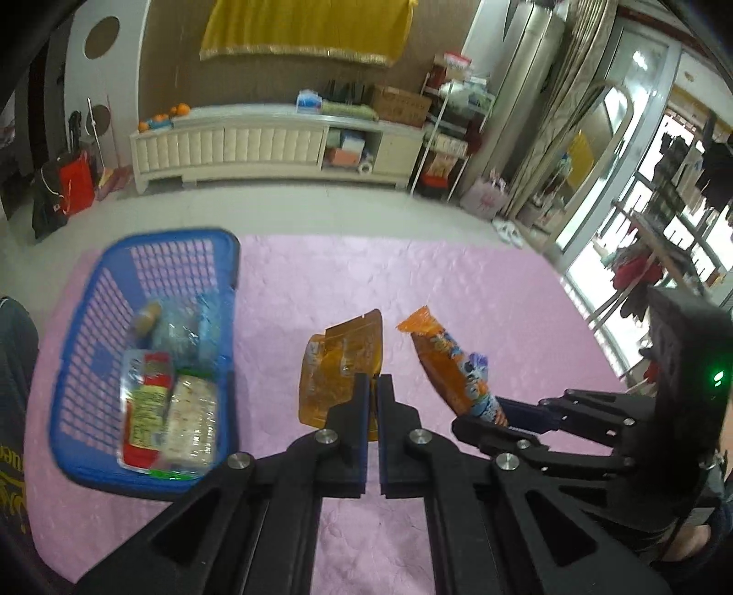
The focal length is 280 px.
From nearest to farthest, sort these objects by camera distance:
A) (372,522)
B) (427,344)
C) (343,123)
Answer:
(427,344), (372,522), (343,123)

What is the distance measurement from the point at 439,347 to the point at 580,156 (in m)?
3.375

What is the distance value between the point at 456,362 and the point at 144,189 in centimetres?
186.0

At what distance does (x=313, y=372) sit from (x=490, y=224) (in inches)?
77.61

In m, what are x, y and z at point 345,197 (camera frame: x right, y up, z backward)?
(-0.142, 0.624, -1.503)

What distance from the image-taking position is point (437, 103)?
134.2 cm

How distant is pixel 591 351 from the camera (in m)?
0.506

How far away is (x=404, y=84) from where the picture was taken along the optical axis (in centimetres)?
143.0

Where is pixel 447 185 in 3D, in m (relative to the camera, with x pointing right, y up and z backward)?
(0.522, 0.826, -1.733)

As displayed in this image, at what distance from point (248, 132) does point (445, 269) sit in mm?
1307

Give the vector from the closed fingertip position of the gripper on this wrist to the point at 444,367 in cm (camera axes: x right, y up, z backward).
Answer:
(4.3, 0.0, -2.7)

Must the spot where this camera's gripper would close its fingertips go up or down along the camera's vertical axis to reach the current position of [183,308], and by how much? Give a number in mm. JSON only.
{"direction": "up", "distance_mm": 33}

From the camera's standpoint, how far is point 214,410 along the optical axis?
0.235 m

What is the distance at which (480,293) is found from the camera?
520mm

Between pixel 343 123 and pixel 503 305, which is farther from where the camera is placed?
pixel 343 123

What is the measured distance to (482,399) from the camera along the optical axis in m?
0.151

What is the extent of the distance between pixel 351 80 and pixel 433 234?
1137 mm

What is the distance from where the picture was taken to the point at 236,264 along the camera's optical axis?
0.242m

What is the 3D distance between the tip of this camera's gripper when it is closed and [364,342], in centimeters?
2.2

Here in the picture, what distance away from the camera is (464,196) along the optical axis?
1771mm

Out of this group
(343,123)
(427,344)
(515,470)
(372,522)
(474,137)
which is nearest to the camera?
(515,470)

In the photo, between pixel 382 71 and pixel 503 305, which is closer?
pixel 503 305

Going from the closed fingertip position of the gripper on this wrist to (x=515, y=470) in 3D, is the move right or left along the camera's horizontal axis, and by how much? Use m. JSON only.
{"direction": "right", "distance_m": 0.039}

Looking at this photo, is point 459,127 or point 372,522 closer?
point 372,522

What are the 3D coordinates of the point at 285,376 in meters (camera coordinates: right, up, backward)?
(-0.101, -0.082, -0.318)

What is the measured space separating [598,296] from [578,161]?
1.679 meters

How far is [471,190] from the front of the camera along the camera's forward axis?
1.716 m
